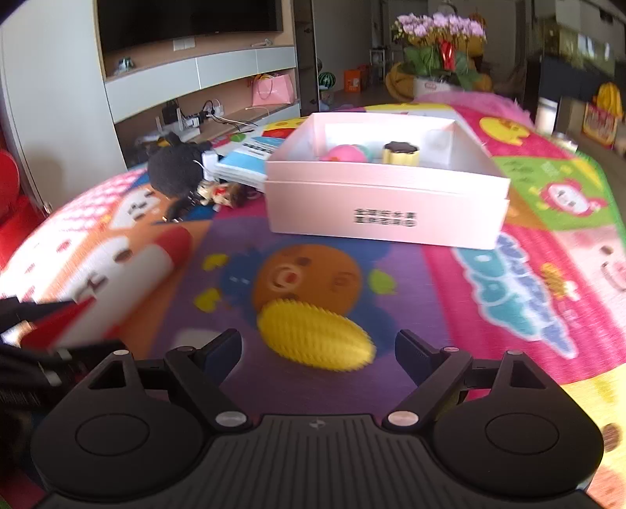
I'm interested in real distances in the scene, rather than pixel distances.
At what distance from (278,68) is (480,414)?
7.930 feet

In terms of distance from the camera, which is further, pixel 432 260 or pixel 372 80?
pixel 372 80

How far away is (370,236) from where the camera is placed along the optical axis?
241mm

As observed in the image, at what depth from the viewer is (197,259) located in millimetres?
242

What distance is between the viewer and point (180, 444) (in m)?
0.045

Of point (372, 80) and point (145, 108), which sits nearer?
point (145, 108)

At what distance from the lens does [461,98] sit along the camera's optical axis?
0.665 meters

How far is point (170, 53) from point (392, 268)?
1.749 meters

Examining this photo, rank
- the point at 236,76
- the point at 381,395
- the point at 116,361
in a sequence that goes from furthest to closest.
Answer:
the point at 236,76 → the point at 381,395 → the point at 116,361

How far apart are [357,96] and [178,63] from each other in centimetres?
285.5

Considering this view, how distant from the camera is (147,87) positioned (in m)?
1.010

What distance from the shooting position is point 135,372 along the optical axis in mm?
65

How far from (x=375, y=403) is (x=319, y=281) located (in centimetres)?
9.9

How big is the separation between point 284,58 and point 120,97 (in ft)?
4.805

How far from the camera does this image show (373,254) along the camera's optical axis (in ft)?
0.763

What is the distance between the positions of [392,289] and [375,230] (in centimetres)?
5.7

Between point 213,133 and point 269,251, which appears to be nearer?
point 269,251

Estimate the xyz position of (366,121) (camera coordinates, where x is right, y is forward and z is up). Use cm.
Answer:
(6.4, 34.7, 18.5)

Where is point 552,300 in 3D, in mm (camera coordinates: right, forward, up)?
(206, 192, -32)

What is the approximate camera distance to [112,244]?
0.276 metres

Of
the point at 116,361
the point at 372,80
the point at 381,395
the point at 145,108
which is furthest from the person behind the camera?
the point at 372,80

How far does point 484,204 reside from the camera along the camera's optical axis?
203mm

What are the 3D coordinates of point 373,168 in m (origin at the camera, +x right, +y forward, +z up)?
(0.041, 0.203, 0.069)
